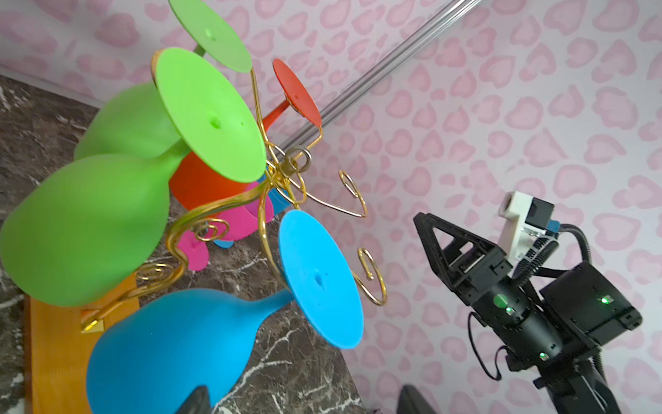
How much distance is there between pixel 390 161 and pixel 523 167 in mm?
303

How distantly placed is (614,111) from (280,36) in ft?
2.284

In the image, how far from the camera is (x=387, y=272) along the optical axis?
2.918ft

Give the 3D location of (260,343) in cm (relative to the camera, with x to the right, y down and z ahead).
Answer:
(-13.7, 24.2, 60.4)

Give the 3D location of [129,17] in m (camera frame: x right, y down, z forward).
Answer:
(-0.320, -0.279, 0.496)

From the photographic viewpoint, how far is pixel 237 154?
177 mm

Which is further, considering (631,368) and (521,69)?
(521,69)

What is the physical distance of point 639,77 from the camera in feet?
2.347

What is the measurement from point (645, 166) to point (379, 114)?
0.559 metres

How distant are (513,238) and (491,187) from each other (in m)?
0.437

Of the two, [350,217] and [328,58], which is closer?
[328,58]

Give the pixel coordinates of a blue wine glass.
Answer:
(171, 359)

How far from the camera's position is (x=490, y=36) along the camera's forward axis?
2.714 feet

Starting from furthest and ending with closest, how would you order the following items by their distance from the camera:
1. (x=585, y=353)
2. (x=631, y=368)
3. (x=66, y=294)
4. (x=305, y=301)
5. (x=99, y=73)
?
(x=631, y=368) > (x=99, y=73) > (x=585, y=353) > (x=66, y=294) > (x=305, y=301)

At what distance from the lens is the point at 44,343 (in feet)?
1.017

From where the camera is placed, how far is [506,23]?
0.815m

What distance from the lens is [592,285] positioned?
0.376 meters

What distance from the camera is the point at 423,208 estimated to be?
34.08 inches
